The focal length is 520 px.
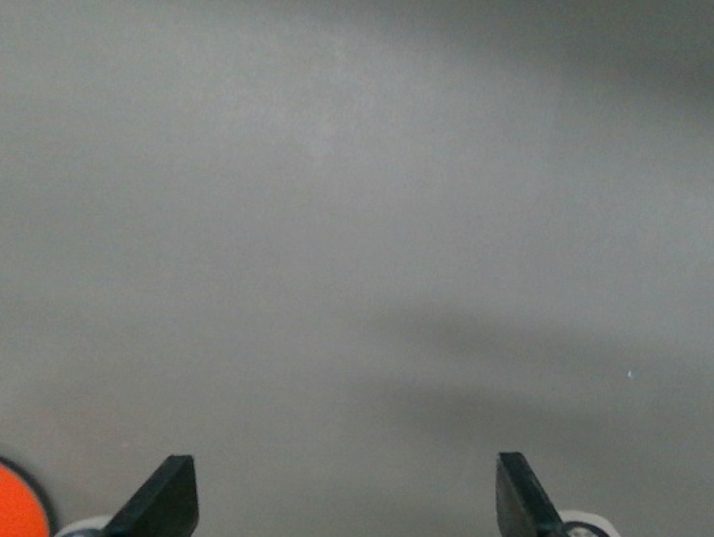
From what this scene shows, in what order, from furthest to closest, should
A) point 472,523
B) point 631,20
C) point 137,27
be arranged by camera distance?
point 472,523 → point 137,27 → point 631,20

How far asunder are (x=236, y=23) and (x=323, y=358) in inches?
13.24

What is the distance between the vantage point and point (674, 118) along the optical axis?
466 millimetres

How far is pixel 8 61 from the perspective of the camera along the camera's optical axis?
0.526 meters

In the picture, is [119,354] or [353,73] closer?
[353,73]

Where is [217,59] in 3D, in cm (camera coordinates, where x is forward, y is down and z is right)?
(50.4, -19.9, -13.2)

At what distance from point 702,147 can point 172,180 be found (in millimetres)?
511

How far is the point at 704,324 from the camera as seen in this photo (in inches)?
19.22

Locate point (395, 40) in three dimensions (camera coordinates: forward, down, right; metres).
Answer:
(0.484, -0.211, 0.036)

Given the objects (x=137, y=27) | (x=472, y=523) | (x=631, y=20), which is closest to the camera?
(x=631, y=20)

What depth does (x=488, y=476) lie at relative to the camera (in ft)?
1.752

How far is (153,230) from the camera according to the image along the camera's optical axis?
53.5 centimetres

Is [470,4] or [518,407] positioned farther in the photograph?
[518,407]

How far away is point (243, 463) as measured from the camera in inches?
22.13

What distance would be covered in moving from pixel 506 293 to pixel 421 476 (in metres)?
0.218

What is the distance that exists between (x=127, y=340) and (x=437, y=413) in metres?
0.339

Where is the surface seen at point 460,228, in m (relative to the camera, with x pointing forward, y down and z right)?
(0.501, -0.039, 0.101)

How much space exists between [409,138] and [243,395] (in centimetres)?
31.8

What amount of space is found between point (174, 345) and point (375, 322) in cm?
21.7

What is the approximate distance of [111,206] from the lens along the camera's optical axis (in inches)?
21.10

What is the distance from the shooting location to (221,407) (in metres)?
0.555

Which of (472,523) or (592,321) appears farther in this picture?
(472,523)

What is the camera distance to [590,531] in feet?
0.325
